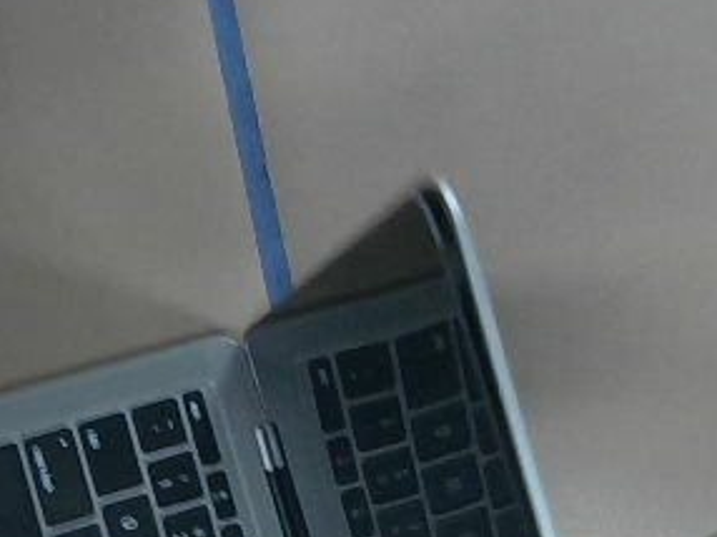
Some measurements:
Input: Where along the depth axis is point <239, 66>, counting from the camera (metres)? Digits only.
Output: 0.44
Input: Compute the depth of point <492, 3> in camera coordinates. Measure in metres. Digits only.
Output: 0.48
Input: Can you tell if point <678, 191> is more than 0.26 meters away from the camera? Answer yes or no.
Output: Yes
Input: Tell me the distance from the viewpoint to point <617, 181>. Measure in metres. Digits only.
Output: 0.48
